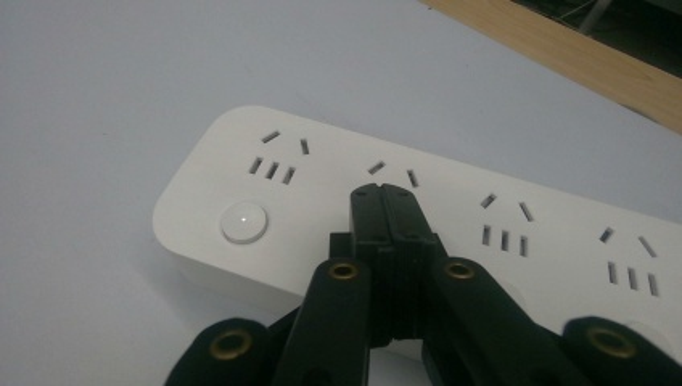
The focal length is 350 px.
Please report the distance between the lens and the spot at (32,71). I need it in meters. -> 0.186
Checking: how far is the spot at (451,280) from the spot at (95,232)? I need it in meters. -> 0.141
Depth estimate for the spot at (322,288), please. I need it in meters. -> 0.066
How much distance separates the camera from the spot at (320,121)? I need it in meters. -> 0.181
Is the spot at (160,140) less than 0.3 metres from the camera? -> Yes
So how far away from us is the spot at (95,232) in this picture? I need it in meters. -> 0.141
Work out whether the spot at (451,280) or the spot at (164,269) is the more distant one. -> spot at (164,269)
Distance, the spot at (320,121) to the spot at (160,140)? I need it in meters. -> 0.079
